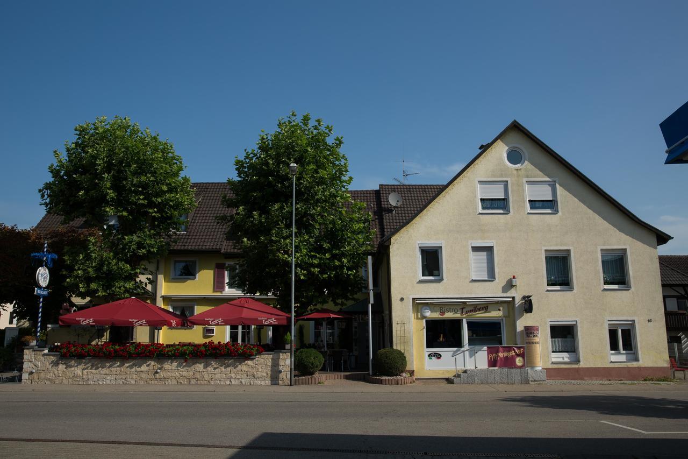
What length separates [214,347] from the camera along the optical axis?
20.2 m

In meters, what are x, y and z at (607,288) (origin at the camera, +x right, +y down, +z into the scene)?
(10.69, 2.40, 22.16)

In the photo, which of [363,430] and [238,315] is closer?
[363,430]

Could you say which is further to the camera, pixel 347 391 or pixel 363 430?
pixel 347 391

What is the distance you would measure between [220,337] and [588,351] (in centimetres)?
1914

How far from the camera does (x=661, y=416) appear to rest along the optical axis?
1188 centimetres

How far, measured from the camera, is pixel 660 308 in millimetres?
21984

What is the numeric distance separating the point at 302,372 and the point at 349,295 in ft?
16.0

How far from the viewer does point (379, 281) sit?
93.4 feet

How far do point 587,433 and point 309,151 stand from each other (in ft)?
53.6

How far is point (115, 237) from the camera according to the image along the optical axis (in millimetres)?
24703

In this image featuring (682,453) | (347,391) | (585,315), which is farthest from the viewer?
(585,315)

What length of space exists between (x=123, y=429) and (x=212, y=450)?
2.81 metres

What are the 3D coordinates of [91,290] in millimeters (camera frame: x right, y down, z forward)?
(-11061, 2686, 23891)

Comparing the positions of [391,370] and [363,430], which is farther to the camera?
[391,370]

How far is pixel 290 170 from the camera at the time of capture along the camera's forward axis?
2005 centimetres

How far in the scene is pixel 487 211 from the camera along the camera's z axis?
22703mm

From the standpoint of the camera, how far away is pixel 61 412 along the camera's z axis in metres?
12.6

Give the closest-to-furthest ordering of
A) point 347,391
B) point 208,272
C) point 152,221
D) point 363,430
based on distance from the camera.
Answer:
point 363,430, point 347,391, point 152,221, point 208,272

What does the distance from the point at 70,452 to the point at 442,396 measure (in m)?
10.8

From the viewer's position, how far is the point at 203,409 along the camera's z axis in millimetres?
13133

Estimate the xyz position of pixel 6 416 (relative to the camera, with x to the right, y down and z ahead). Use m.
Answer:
(-7.49, 4.14, 12.09)

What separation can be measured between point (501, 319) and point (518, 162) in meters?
6.65
